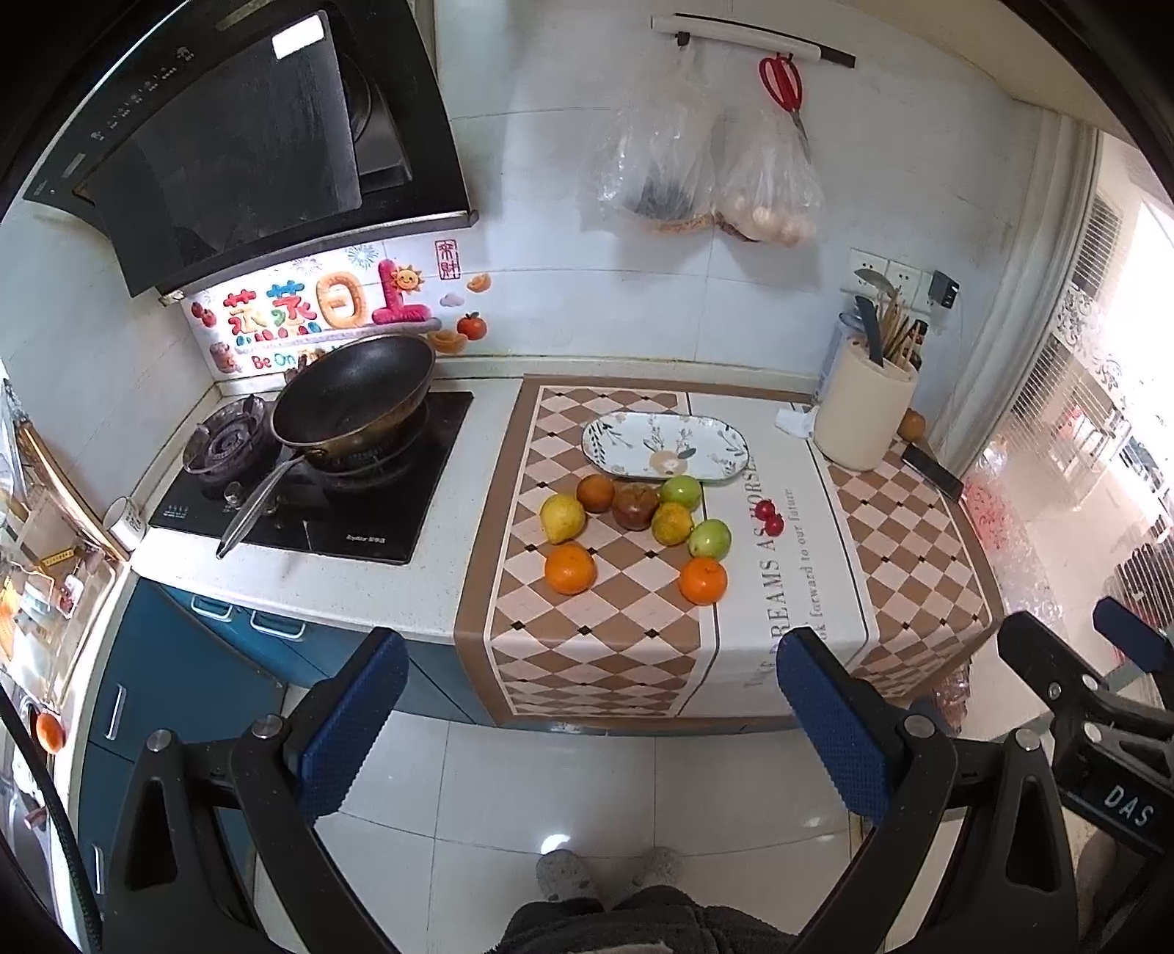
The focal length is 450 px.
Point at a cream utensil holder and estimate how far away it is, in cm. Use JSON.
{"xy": [866, 398], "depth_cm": 63.1}
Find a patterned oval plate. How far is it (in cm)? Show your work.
Location: (621, 442)
Edges: (582, 441), (748, 452)
Span in the image = sqrt((748 - 582)**2 + (452 - 441)**2) = 166 px
True span ~ 28.1 cm
Depth = focal length * true span / span in the image = 450 * 28.1 / 166 = 76.2 cm
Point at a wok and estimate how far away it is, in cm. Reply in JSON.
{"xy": [348, 402], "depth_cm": 74.0}
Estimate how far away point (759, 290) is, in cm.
73.0
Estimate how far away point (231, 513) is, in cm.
65.6
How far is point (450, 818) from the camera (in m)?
0.95
